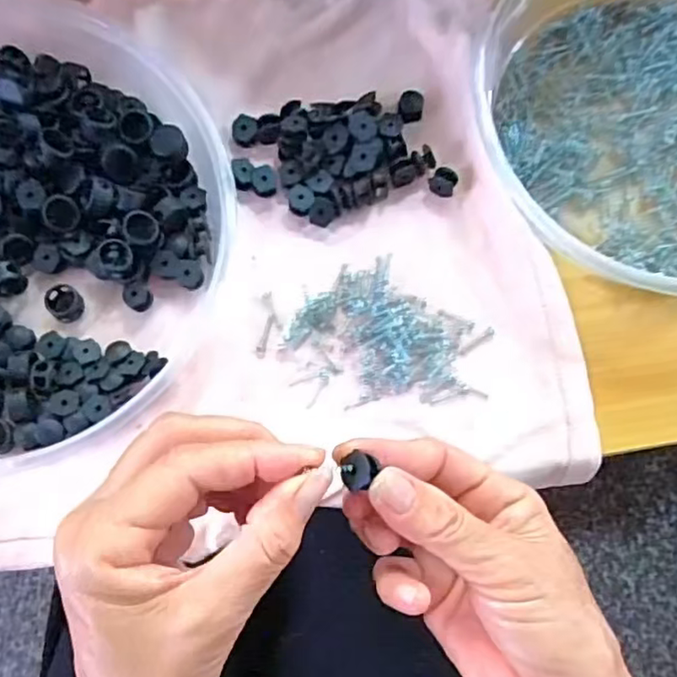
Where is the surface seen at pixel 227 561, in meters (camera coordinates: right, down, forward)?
(-0.037, 0.073, 0.188)

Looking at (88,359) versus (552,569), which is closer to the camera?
(552,569)

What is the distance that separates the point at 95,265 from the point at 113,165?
0.158 ft

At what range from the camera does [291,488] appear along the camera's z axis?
0.648ft

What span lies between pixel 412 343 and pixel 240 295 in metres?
0.091

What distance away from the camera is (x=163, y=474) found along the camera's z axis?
18.8 cm

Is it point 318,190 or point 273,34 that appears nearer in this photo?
point 318,190

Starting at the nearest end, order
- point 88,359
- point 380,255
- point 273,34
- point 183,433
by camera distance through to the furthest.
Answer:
point 183,433 → point 88,359 → point 380,255 → point 273,34

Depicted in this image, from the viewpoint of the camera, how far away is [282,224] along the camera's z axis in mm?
341

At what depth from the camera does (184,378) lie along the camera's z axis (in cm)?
30.6

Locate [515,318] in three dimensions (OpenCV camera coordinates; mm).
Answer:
(88, -6, 327)

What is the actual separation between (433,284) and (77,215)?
180 millimetres

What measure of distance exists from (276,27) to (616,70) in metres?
0.183

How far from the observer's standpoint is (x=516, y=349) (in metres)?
0.323

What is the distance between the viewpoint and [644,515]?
826 mm

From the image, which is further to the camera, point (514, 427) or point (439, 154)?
point (439, 154)

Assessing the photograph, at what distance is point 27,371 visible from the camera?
0.291 metres

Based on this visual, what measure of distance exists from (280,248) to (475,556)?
0.192m

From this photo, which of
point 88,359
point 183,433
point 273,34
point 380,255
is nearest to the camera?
point 183,433

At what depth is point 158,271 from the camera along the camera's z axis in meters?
0.319

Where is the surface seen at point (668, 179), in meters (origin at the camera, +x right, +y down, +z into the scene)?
(0.170, -0.076, 0.356)

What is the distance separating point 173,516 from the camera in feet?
0.610

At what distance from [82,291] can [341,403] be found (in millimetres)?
145
